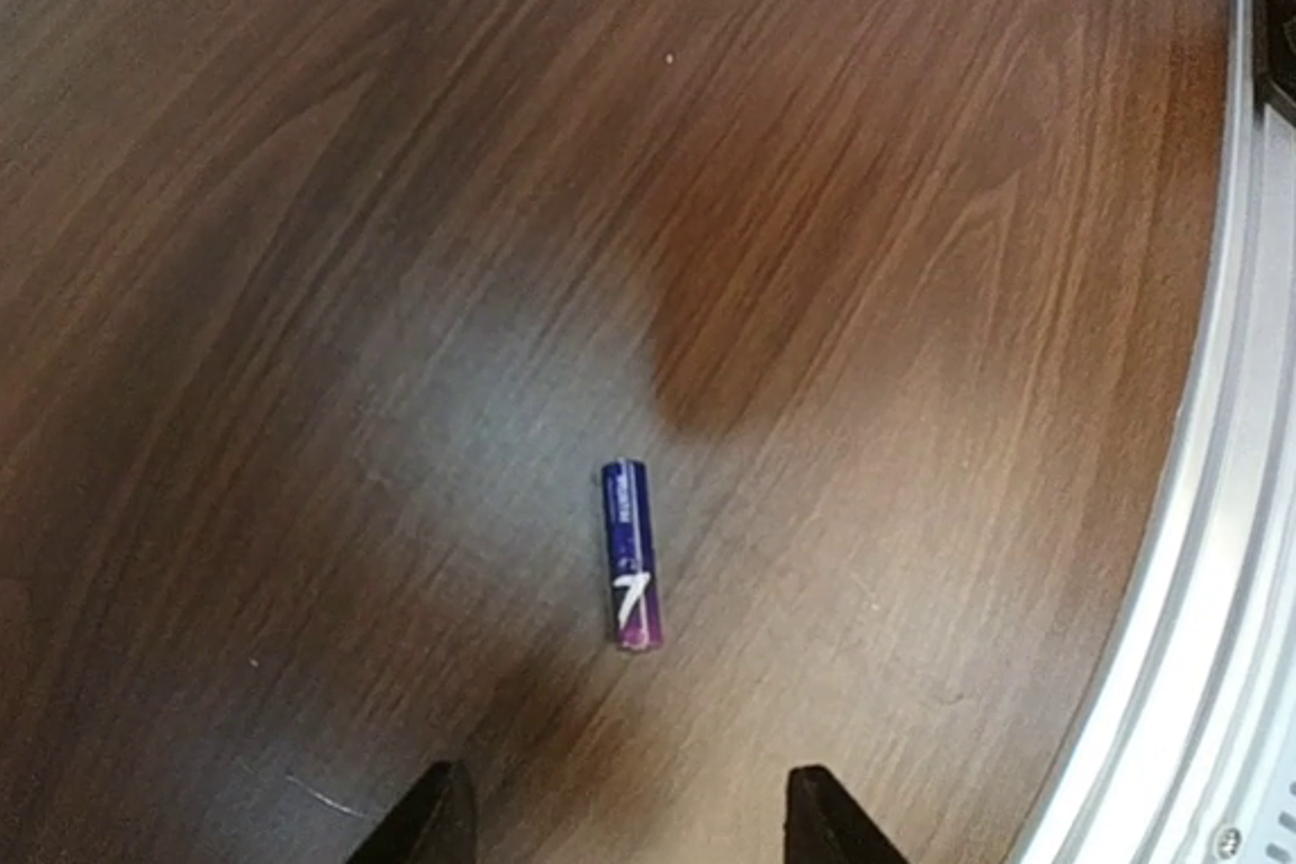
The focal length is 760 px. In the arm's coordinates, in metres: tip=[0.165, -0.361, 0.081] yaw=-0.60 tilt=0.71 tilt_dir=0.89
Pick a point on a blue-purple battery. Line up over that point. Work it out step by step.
Blue-purple battery: at (625, 476)
Spot straight below the gripper: (605, 727)
Error right in the picture ≈ 0.004 m
Error up in the picture ≈ 0.058 m
Picture right, in the arm's axes = (cos(yaw), sin(yaw)) = (cos(-0.60), sin(-0.60)) = (0.825, -0.565)
Picture up, in the arm's axes = (-sin(yaw), cos(yaw)) = (0.565, 0.825)
Move = error right × picture right + error up × picture up = 0.004 × (0.825, -0.565) + 0.058 × (0.565, 0.825) = (0.036, 0.046) m
Goal = tip + move = (0.165, -0.361) + (0.036, 0.046) = (0.201, -0.315) m
Length of the move = √(0.036² + 0.046²) = 0.058 m
Lined up before the move (within 0.02 m)? 0.058 ≥ 0.02, so no
